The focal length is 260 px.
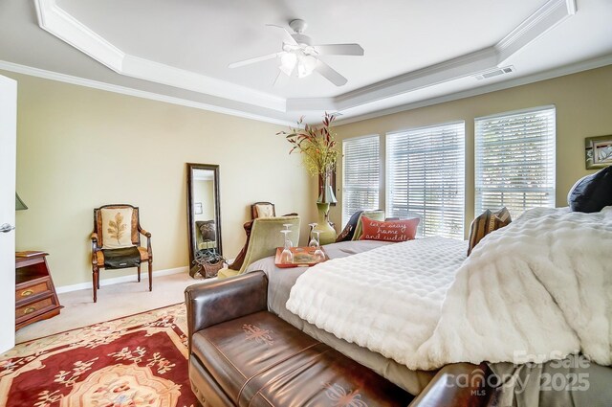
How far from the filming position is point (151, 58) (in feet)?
10.7

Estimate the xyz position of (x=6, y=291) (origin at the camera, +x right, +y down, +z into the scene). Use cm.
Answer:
(-236, 69, 206)

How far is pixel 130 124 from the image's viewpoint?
12.4 feet

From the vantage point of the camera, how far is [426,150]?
167 inches

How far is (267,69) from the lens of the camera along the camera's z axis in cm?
353

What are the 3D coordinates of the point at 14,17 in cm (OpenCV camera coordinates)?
(-247, -158, 222)

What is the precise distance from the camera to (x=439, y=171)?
411cm

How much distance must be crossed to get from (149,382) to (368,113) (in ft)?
15.6

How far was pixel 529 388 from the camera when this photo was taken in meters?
0.75

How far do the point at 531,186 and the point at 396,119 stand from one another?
2.19 metres

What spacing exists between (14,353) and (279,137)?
4.54 meters

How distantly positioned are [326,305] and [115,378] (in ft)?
5.25

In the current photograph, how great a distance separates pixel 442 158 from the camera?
4.09 m

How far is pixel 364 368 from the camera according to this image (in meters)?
1.16

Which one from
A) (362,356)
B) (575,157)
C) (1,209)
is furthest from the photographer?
(575,157)

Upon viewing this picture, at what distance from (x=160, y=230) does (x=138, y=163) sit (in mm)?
1046

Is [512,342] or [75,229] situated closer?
[512,342]

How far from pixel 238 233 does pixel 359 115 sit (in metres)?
3.18

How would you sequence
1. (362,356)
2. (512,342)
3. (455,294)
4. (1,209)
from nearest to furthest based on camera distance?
1. (512,342)
2. (455,294)
3. (362,356)
4. (1,209)

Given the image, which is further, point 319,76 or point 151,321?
point 319,76

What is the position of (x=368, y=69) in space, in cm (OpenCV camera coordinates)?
(85, -182, 354)

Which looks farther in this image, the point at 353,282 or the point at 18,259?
the point at 18,259

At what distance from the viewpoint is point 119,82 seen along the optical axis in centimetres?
349
